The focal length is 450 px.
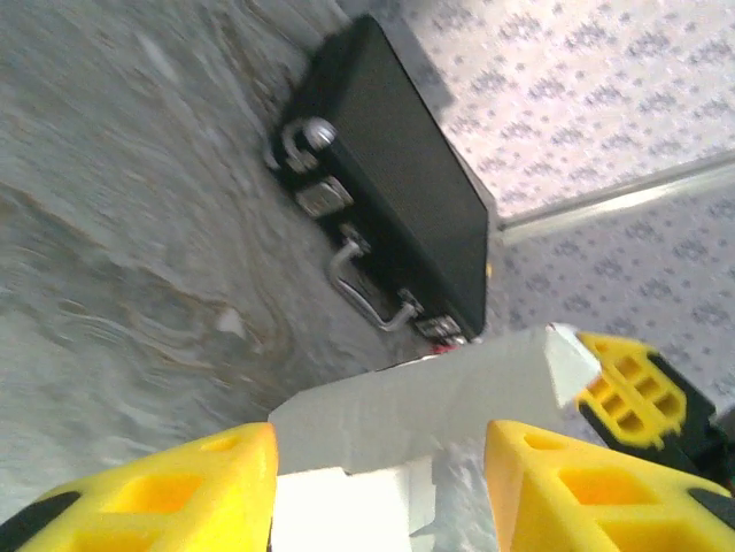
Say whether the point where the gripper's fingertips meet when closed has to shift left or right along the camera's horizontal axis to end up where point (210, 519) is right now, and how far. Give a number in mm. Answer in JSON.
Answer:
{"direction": "left", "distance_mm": 23}

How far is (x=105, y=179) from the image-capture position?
0.803 feet

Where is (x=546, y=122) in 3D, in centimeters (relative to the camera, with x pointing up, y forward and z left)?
(24.2, 70.4, -27.2)

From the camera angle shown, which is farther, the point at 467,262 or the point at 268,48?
the point at 467,262

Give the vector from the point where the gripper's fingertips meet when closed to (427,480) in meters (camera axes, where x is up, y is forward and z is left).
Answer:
(-0.166, 0.352, -0.053)

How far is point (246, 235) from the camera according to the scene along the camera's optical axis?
12.66 inches

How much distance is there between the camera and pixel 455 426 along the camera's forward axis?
0.164 meters

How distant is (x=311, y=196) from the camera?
351mm

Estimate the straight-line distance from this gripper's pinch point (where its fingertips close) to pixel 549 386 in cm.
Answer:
9.3

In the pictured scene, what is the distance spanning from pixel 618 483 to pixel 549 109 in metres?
0.714

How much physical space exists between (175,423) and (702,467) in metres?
0.268

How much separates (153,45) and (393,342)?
316 millimetres

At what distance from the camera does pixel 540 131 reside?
0.723 m

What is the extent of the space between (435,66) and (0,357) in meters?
0.584

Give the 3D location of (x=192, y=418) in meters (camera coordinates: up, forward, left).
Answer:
(-0.081, 0.256, 0.103)

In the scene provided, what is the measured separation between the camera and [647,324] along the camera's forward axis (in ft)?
2.464

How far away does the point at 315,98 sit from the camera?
34.9 centimetres

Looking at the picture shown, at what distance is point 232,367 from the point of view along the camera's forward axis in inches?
11.29

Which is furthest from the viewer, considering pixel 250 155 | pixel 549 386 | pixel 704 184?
pixel 704 184

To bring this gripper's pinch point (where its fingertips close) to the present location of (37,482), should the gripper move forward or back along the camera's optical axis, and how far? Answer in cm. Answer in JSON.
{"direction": "forward", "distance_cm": 9.7}

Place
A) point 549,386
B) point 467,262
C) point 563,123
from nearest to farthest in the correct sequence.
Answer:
point 549,386 < point 467,262 < point 563,123

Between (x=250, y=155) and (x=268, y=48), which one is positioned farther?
(x=268, y=48)

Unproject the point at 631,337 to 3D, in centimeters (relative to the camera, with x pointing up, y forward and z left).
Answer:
(-10.3, 75.8, -43.7)

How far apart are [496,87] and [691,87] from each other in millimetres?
282

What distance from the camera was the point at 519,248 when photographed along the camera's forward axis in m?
0.948

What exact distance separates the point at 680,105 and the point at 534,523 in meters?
0.804

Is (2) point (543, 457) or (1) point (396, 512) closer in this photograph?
(2) point (543, 457)
